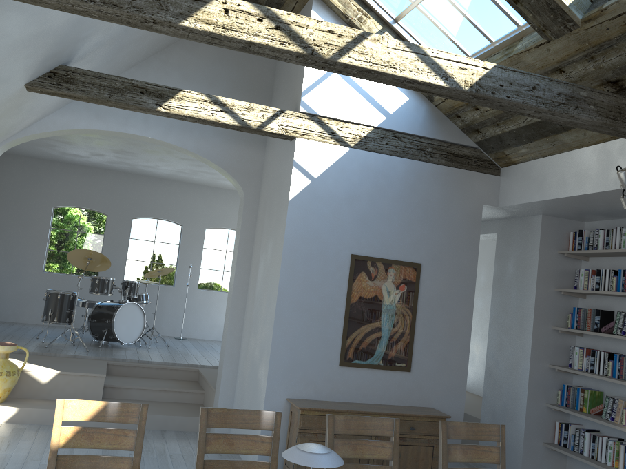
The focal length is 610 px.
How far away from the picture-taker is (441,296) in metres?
6.05

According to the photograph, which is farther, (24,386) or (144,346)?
(144,346)

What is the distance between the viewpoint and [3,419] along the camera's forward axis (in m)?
6.16

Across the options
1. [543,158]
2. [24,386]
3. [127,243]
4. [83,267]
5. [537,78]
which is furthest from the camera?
[127,243]

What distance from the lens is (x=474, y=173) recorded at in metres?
6.23

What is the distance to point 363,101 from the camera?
232 inches

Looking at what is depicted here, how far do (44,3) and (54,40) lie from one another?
4.27 ft

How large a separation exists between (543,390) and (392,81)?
4014 millimetres

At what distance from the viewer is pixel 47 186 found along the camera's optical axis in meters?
10.9

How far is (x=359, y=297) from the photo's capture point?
578 centimetres

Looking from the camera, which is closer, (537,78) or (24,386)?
(537,78)

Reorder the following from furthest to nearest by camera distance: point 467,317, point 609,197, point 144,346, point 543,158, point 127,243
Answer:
point 127,243 > point 144,346 > point 467,317 > point 543,158 > point 609,197

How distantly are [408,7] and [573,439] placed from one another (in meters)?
4.46

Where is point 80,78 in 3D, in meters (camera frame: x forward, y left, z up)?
(5.10, 1.96, 1.32)

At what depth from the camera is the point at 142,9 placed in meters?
3.35

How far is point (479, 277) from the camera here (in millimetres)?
9253

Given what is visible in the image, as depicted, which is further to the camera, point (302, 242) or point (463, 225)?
point (463, 225)

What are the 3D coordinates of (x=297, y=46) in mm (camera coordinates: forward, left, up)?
(3621, 90, 1118)

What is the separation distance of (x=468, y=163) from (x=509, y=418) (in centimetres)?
272

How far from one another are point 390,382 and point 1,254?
7924 mm

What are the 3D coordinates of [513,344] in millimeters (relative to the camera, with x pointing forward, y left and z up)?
(6618, -2152, -1183)

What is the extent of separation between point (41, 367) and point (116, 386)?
87 cm

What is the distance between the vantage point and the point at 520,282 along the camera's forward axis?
6649 mm
